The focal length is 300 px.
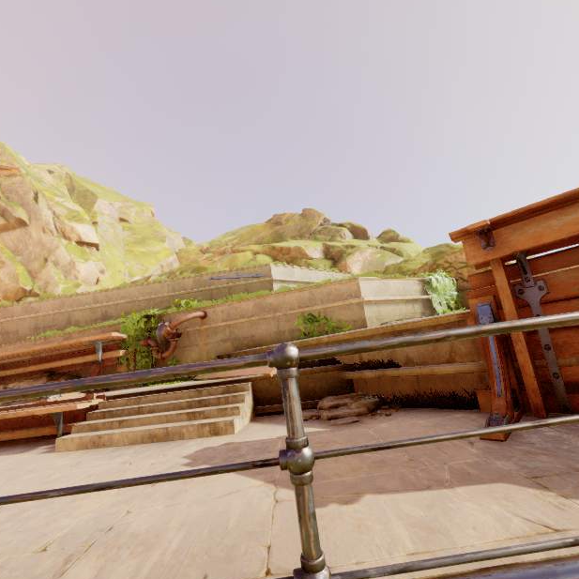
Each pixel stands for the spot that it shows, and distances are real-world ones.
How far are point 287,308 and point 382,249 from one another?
1309 cm

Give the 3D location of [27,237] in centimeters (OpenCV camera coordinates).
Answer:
(-1277, -251, 1455)

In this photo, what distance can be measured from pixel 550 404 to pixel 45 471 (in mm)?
5951

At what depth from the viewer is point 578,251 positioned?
323 centimetres

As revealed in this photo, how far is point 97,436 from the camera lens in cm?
461

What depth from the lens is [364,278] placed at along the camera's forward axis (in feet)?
24.6

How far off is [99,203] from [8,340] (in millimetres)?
13250

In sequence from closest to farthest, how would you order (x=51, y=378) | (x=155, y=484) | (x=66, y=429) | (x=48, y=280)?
(x=155, y=484) < (x=66, y=429) < (x=51, y=378) < (x=48, y=280)

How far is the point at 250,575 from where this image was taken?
1.41 m

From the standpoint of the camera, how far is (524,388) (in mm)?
3562

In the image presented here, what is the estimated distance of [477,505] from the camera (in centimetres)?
174

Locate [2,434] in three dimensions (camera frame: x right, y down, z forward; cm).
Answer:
(-546, 277, 564)

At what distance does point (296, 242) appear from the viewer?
19.8 m

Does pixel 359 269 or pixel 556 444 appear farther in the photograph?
pixel 359 269

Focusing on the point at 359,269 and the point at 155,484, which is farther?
the point at 359,269

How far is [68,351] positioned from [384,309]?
9.47m

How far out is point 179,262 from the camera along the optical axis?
76.5 ft

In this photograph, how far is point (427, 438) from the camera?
3.48 ft

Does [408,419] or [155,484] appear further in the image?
[408,419]

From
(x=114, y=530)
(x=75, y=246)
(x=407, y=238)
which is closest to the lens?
(x=114, y=530)

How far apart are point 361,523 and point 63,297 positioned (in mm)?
12630

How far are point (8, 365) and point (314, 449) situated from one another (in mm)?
11628

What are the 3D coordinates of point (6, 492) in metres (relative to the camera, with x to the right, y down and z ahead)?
(-2.95, 2.12, 3.08)
